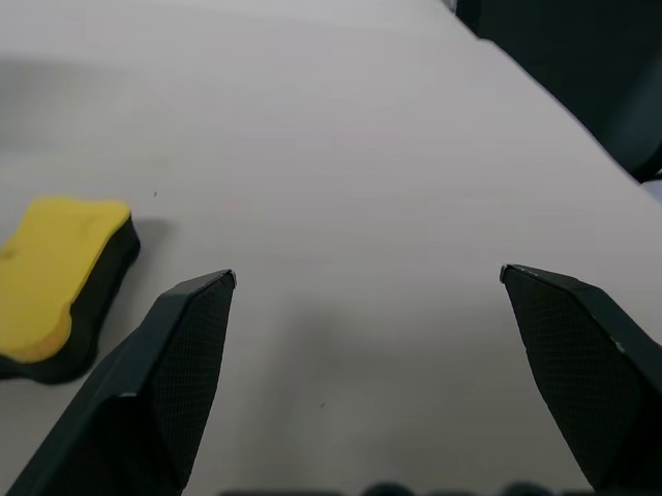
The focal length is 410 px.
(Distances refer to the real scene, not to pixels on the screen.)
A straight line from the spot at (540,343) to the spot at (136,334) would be 7.9 centimeters long.
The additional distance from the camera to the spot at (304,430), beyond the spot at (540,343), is 2.6 centimeters.
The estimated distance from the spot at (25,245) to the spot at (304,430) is 10.5 centimeters.
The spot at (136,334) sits 6.7 centimeters from the camera.
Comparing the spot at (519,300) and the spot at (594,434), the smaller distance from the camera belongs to the spot at (594,434).
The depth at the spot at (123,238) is 14.6 centimeters.
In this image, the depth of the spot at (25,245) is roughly 12.9 centimeters.
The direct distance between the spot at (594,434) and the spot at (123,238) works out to 14.6 centimeters.
